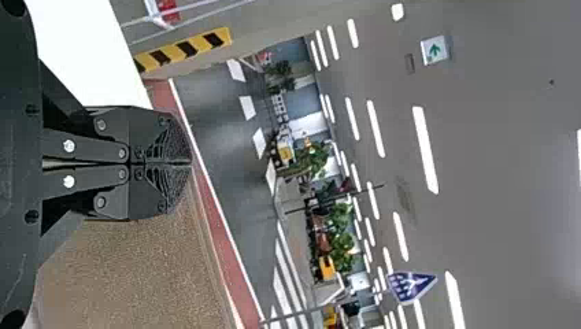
How far from the camera would you say pixel (385, 98) is (metres)? No need to be exact. Number only.
Answer: 5.3
Depth reading at pixel (277, 13) (metres)? No need to be exact. Number only.
Answer: 1.9
Need to know the nearer one: pixel (247, 188) or pixel (440, 136).
Answer: pixel (440, 136)
Measured from the camera, is pixel (399, 196) farther than pixel (577, 130)?
Answer: Yep.
From the camera, how far is pixel (566, 47) (metres)? No need to be exact. Number only.
Answer: 1.7
Let me check the distance from pixel (399, 196) to pixel (385, 98). Report lengths in metres. No need to be exact. Number only.
Answer: 2.2
